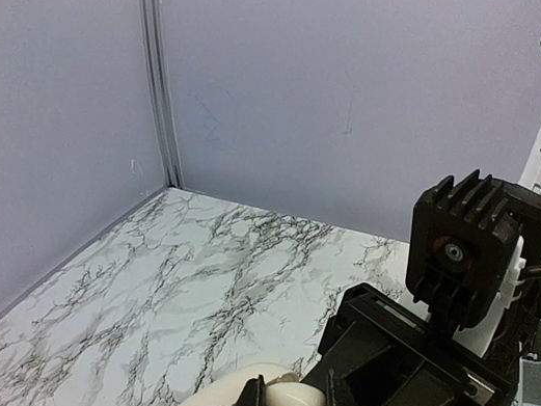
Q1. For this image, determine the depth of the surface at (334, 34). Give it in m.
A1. 0.556 m

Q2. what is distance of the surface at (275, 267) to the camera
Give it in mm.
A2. 582 mm

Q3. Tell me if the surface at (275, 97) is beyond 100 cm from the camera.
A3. no

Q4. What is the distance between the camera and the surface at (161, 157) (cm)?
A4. 85.8 cm

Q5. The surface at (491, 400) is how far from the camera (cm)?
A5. 11.5 cm

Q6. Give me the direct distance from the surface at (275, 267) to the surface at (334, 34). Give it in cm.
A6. 41.4 cm

